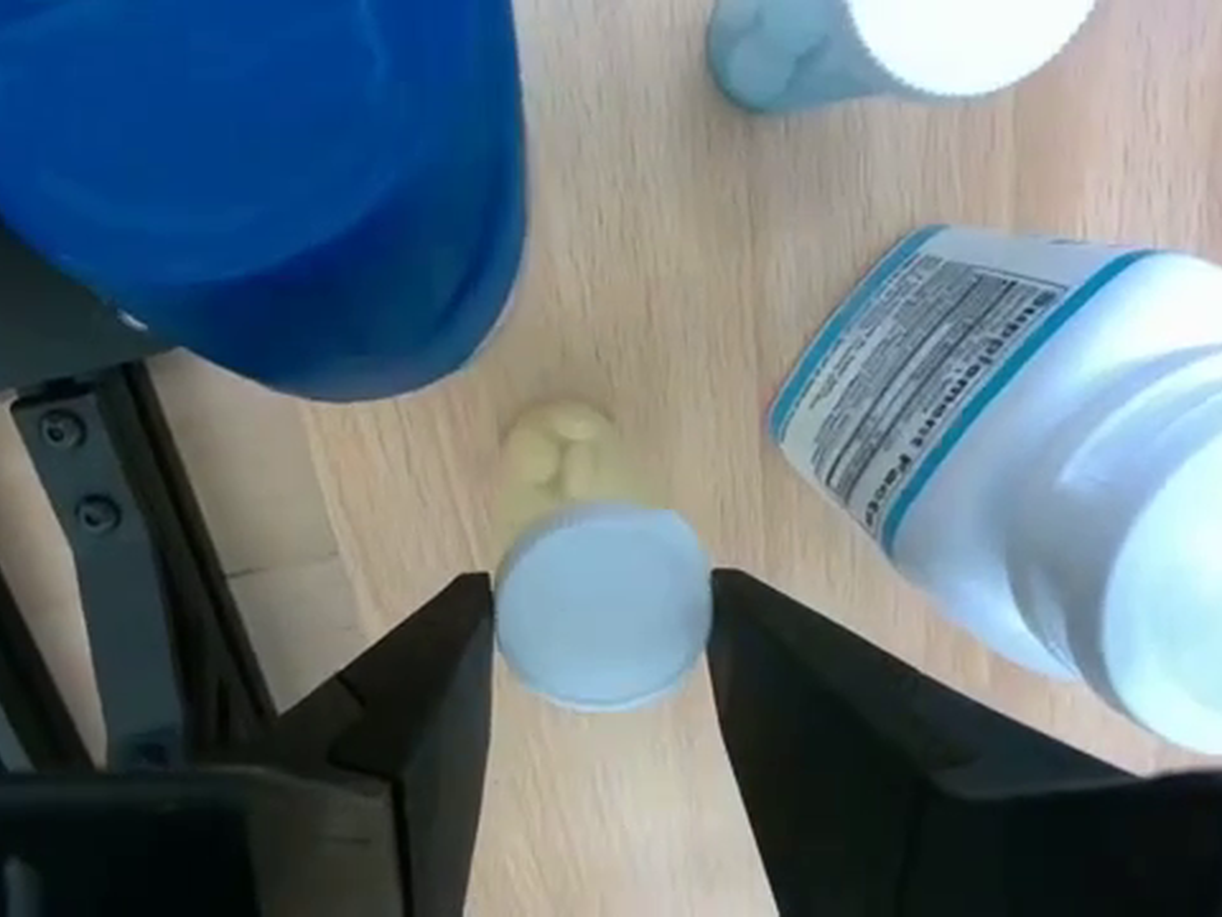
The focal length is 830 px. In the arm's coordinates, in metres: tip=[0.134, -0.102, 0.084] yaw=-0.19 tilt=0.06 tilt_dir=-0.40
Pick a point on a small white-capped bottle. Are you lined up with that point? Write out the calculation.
Small white-capped bottle: at (596, 594)
Where the gripper would land: (599, 610)
Offset right in the image ≈ -0.001 m
Offset up in the image ≈ 0.007 m
Image right, in the arm's axes = (cos(yaw), sin(yaw)) = (cos(-0.19), sin(-0.19)) = (0.982, -0.189)
Image up, in the arm's axes = (-sin(yaw), cos(yaw)) = (0.189, 0.982)
Move = offset right · image right + offset up · image up = -0.001 · (0.982, -0.189) + 0.007 · (0.189, 0.982) = (0.000, 0.007) m
New position = tip + move = (0.134, -0.102) + (0.000, 0.007) = (0.134, -0.095) m
Length of the move = √(0.000² + 0.007²) = 0.007 m
Lined up (within 0.02 m)? 0.007 < 0.02, so yes
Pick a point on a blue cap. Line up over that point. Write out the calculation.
Blue cap: at (250, 166)
Where the gripper would land: (599, 610)
Offset right in the image ≈ -0.030 m
Offset up in the image ≈ 0.056 m
Image right, in the arm's axes = (cos(yaw), sin(yaw)) = (cos(-0.19), sin(-0.19)) = (0.982, -0.189)
Image up, in the arm's axes = (-sin(yaw), cos(yaw)) = (0.189, 0.982)
Move = offset right · image right + offset up · image up = -0.030 · (0.982, -0.189) + 0.056 · (0.189, 0.982) = (-0.019, 0.061) m
New position = tip + move = (0.134, -0.102) + (-0.019, 0.061) = (0.115, -0.041) m
Length of the move = √((-0.019)² + 0.061²) = 0.064 m
Lined up to begin with (within 0.02 m)? 0.064 ≥ 0.02, so no
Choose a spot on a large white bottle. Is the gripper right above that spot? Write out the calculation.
Large white bottle: at (1088, 459)
Where the gripper would land: (599, 610)
Offset right in the image ≈ 0.048 m
Offset up in the image ≈ 0.027 m
Image right, in the arm's axes = (cos(yaw), sin(yaw)) = (cos(-0.19), sin(-0.19)) = (0.982, -0.189)
Image up, in the arm's axes = (-sin(yaw), cos(yaw)) = (0.189, 0.982)
Move = offset right · image right + offset up · image up = 0.048 · (0.982, -0.189) + 0.027 · (0.189, 0.982) = (0.052, 0.017) m
New position = tip + move = (0.134, -0.102) + (0.052, 0.017) = (0.186, -0.085) m
Length of the move = √(0.052² + 0.017²) = 0.055 m
Lined up (within 0.02 m)? 0.055 ≥ 0.02, so no
